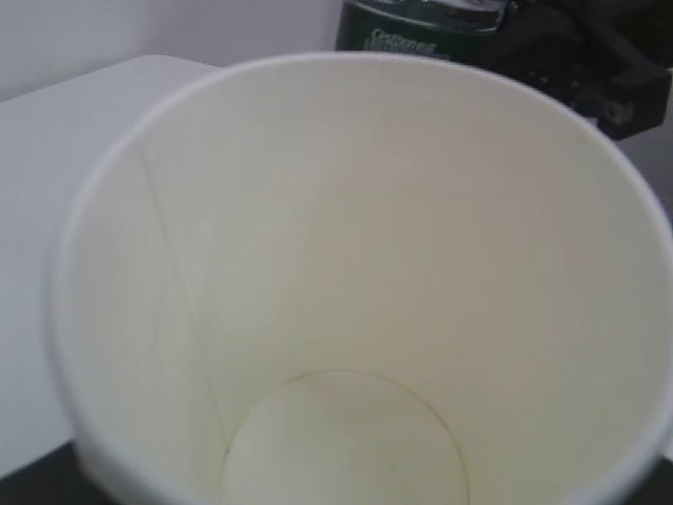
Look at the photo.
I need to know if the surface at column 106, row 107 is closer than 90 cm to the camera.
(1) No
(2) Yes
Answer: 2
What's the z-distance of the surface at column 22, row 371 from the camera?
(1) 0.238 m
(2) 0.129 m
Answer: 1
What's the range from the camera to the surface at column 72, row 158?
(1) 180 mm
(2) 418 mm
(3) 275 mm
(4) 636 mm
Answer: 2
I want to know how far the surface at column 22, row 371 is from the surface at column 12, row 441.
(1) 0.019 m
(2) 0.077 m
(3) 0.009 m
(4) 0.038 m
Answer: 4
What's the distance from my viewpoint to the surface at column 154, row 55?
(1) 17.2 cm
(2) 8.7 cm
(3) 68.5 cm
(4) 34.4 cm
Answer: 3
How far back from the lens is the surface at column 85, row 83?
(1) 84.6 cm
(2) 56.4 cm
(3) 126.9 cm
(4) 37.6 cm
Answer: 2
